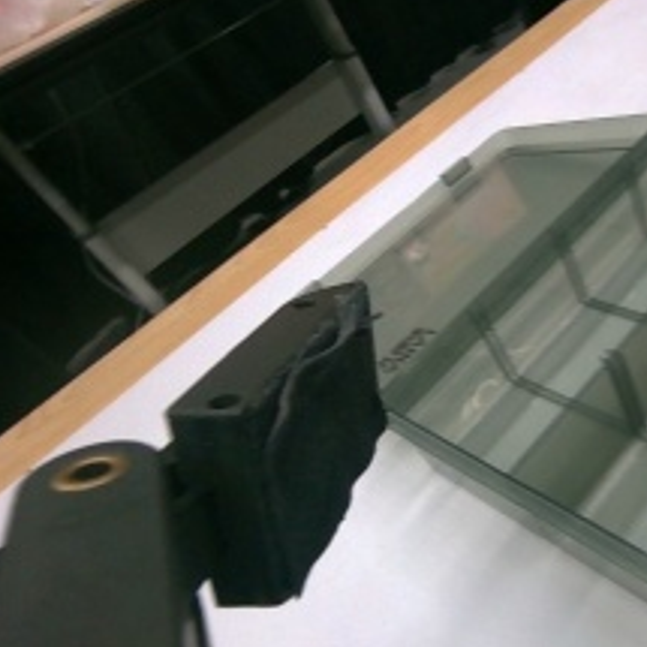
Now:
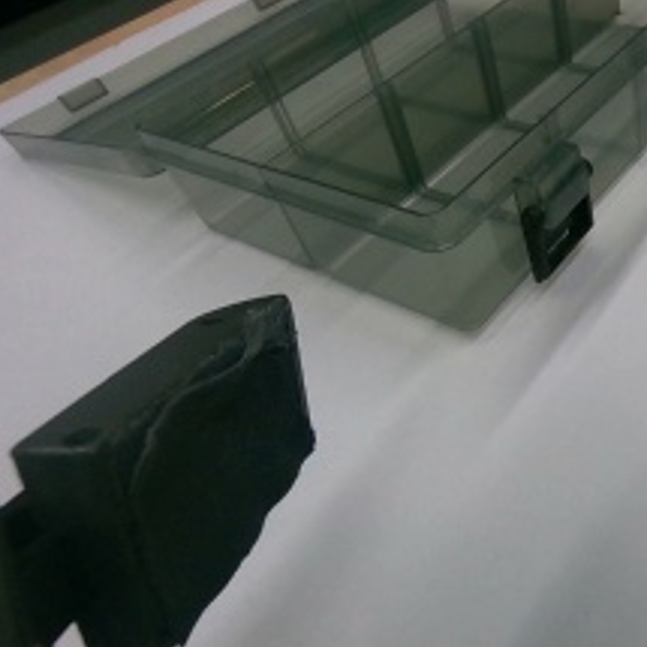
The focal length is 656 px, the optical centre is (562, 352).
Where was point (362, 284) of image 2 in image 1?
[602, 567]
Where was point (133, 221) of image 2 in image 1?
hidden
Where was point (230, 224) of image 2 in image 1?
[459, 477]
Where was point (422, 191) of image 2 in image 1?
[646, 436]
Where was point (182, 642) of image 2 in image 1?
on the gripper
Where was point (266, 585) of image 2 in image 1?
out of view
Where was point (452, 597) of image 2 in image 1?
out of view
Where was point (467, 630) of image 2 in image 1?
out of view
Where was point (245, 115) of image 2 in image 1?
[465, 355]
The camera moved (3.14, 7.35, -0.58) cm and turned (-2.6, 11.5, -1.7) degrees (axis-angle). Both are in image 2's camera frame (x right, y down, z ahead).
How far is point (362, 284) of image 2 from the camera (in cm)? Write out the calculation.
Match in image 1: (602, 567)
Lens distortion: small
Without the rotation = (602, 567) rotated by (2.6, -11.5, 1.7) degrees = (464, 535)
Shift in y = 535 - 284 = 251 px
Pixels from centre = 535 - 352 = 183 px
Depth = (focal length × move down - pixels from centre × move ahead) / shift = (656 × 7.35 - 183 × (-0.58)) / 251 = (4821.6 - (-106.14)) / 251 = 4927.74 / 251 = 19.6 cm
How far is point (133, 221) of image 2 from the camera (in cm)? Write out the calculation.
Match in image 1: hidden, so can't triangulate
Estimated depth ≈ 24.4 cm
